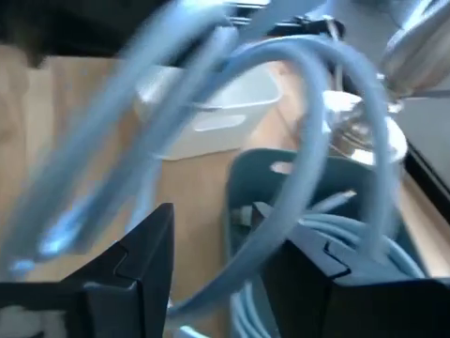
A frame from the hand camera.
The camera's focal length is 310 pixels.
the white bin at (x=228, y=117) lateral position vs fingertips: Right 2.6 centimetres.
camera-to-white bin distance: 29.5 centimetres.
